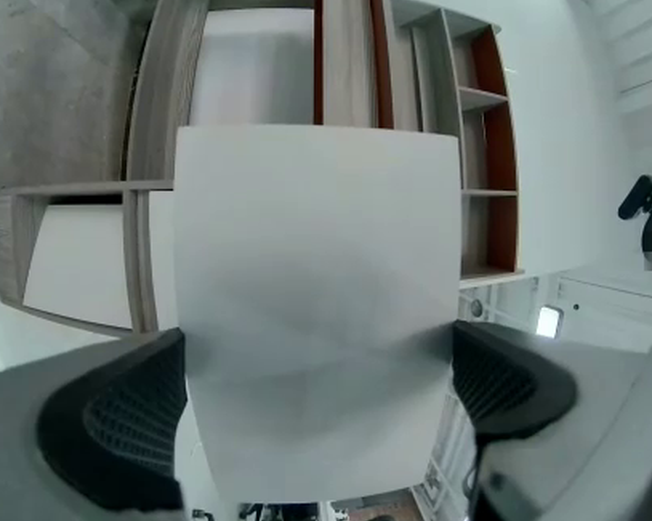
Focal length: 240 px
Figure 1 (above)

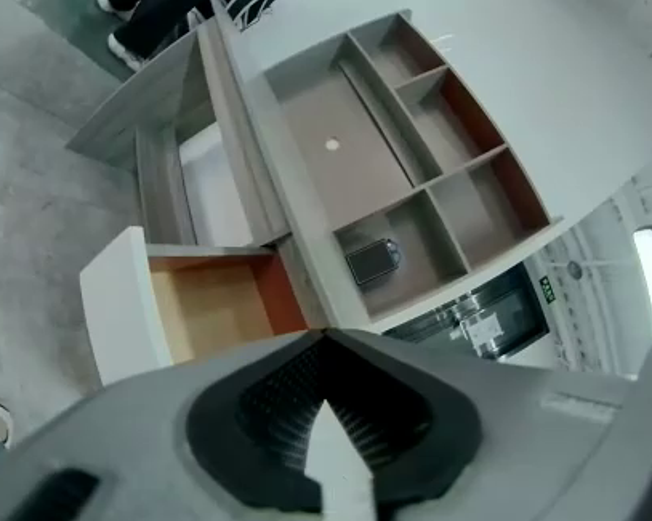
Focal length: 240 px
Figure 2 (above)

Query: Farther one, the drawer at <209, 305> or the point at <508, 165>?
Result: point at <508, 165>
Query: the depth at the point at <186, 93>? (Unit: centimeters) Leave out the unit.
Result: 57.5
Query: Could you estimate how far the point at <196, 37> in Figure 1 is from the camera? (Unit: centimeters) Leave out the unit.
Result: 39.0
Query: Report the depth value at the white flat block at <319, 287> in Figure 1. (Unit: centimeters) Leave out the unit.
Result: 8.9
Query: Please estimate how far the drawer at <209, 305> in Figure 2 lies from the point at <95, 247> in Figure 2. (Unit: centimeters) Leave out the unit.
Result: 65.2
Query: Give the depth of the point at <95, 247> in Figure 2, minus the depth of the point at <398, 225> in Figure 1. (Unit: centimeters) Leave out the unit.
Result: 50.3
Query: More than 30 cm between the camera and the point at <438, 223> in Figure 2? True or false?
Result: True
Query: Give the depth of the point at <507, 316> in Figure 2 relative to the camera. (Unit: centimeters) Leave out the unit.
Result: 290.4
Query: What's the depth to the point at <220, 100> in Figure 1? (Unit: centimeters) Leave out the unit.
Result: 58.8
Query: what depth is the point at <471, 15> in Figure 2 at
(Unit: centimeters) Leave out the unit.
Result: 63.5
